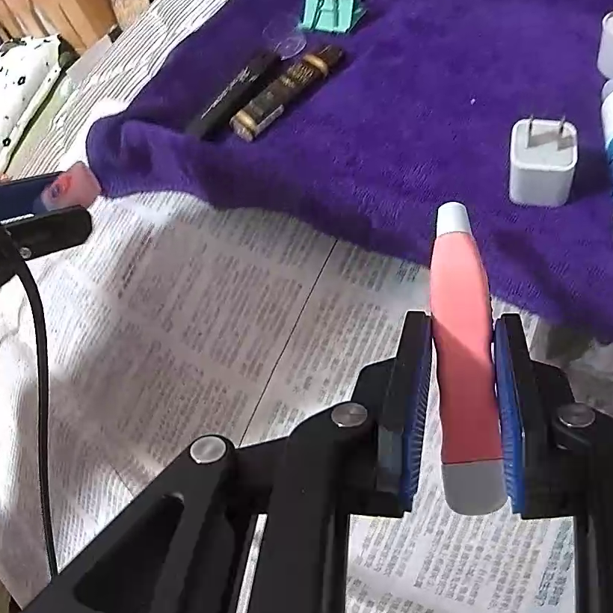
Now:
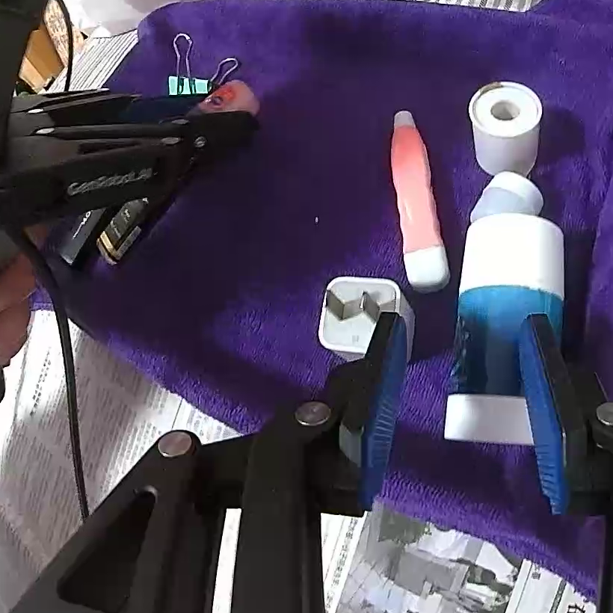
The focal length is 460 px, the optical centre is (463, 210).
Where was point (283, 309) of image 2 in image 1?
[451, 161]
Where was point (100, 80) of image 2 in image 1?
[204, 8]
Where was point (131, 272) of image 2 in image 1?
[274, 141]
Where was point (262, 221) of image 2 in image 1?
[418, 102]
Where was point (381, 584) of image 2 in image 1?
hidden
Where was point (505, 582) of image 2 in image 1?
out of view
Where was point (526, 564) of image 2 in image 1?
out of view
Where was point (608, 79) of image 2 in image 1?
out of view
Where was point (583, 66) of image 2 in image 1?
out of view
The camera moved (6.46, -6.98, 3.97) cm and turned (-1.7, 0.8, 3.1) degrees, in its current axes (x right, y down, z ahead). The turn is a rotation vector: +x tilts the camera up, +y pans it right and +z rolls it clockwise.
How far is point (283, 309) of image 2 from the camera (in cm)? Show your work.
In image 1: (451, 161)
Lens distortion: too large to triangulate
Estimated depth ≈ 18.1 cm
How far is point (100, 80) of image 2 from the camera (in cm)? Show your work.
In image 1: (204, 8)
Lens distortion: too large to triangulate
Estimated depth ≈ 30.1 cm
